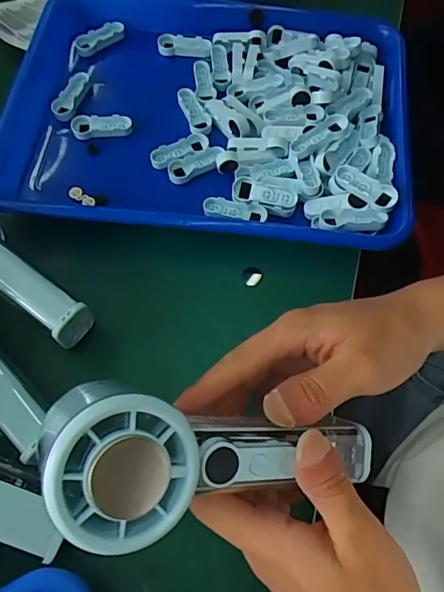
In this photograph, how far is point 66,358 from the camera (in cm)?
33.0

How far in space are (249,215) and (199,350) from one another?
0.113m

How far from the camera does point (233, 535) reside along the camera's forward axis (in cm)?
21.3

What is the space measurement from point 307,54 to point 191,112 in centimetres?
12.1

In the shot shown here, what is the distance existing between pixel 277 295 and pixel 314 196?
8.4 cm

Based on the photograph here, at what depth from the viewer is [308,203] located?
36.3 cm

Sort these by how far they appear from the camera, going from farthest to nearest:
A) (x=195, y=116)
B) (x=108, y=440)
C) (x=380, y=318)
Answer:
1. (x=195, y=116)
2. (x=380, y=318)
3. (x=108, y=440)

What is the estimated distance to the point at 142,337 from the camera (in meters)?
0.354

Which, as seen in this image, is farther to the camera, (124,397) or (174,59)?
(174,59)

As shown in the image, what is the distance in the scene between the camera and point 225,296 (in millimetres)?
359

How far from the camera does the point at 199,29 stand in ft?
1.407

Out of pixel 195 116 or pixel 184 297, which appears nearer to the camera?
pixel 184 297

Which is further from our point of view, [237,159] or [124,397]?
[237,159]

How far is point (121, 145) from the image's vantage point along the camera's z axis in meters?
0.395

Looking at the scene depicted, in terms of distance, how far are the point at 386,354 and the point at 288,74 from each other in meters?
0.303

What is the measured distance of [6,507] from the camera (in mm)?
256

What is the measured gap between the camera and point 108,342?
34.6 centimetres

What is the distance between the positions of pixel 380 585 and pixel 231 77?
1.280ft

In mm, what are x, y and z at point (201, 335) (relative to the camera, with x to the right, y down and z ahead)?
(-16, 30, 356)

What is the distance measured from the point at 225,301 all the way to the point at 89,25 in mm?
293

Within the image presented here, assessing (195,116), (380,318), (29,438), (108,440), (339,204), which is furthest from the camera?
(195,116)

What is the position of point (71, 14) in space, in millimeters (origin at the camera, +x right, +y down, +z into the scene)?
(-136, -254, 423)

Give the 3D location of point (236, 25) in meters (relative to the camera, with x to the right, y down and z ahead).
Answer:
(0.013, -0.248, 0.429)
